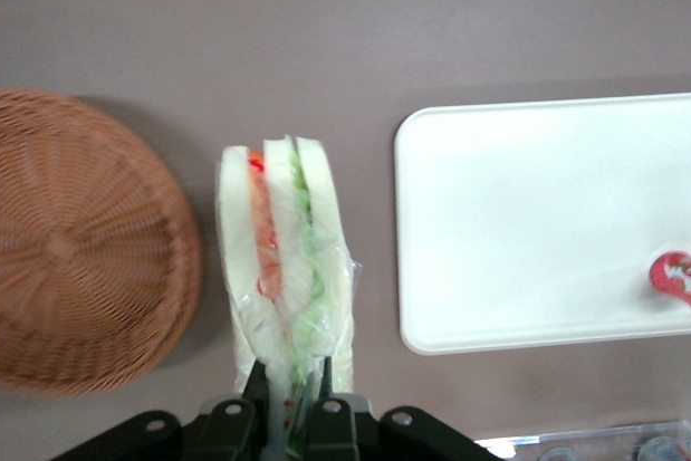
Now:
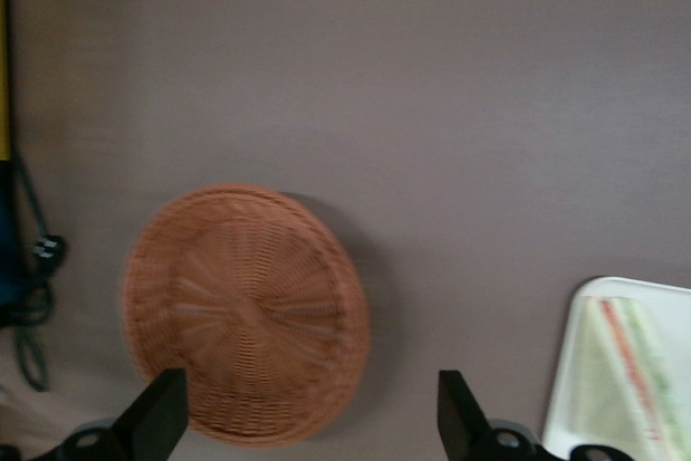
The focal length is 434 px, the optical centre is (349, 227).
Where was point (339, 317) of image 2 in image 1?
[166, 224]
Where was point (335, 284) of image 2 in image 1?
[151, 187]
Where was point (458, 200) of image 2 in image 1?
[259, 63]
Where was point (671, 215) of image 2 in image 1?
[464, 35]
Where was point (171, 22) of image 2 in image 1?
out of view
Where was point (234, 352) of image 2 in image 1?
[63, 296]
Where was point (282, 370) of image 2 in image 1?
[124, 298]
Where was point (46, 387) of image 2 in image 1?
out of view
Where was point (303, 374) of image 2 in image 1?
[147, 296]
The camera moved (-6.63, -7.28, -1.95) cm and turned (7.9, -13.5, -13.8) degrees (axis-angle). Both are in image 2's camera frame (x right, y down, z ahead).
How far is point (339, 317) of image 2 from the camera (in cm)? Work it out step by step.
Match in image 1: (166, 224)
Lens distortion: small
With the camera's turn undone = (166, 224) rotated by (-7.9, 13.5, 13.8) degrees = (275, 253)
Disparity in x = 275 - 339 = -64 px
Pixels from centre = 275 - 349 = -74 px
Depth = (focal length × move right - pixels from centre × move ahead) / disparity = (434 × (-6.63) - (-74) × (-1.95)) / (-64) = (-2877.42 - 144.3) / (-64) = -3021.72 / (-64) = 47.2 cm
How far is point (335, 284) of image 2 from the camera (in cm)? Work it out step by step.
Match in image 1: (151, 187)
Lens distortion: small
With the camera's turn undone = (151, 187) rotated by (-7.9, 13.5, 13.8) degrees = (272, 217)
Disparity in y = 217 - 284 = -67 px
Pixels from centre = 217 - 227 = -10 px
Depth = (focal length × move down - pixels from centre × move ahead) / disparity = (434 × (-7.28) - (-10) × (-1.95)) / (-67) = (-3159.52 - 19.5) / (-67) = -3179.02 / (-67) = 47.4 cm
